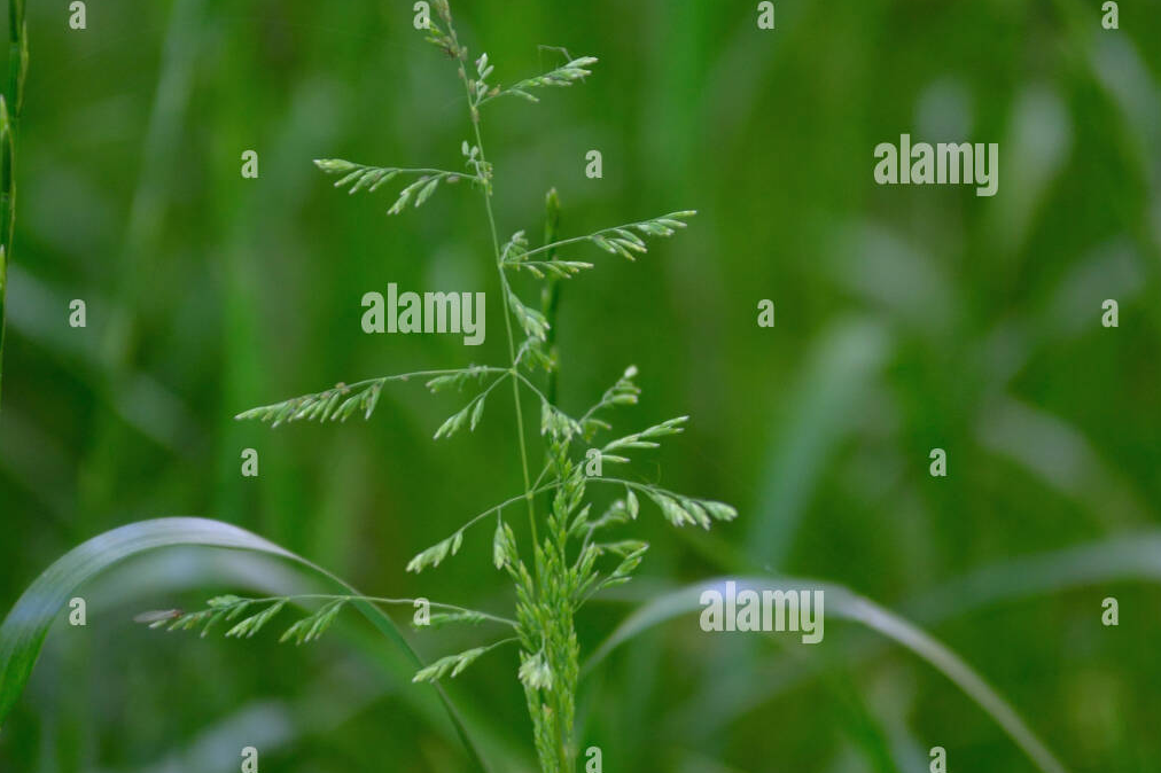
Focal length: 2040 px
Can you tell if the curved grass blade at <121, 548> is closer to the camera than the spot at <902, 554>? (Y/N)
Y

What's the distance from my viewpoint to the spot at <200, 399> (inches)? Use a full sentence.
Looking through the camera, the spot at <200, 399> is about 21 in away.

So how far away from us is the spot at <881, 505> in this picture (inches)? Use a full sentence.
The range from the camera to the spot at <881, 505> is 20 in.

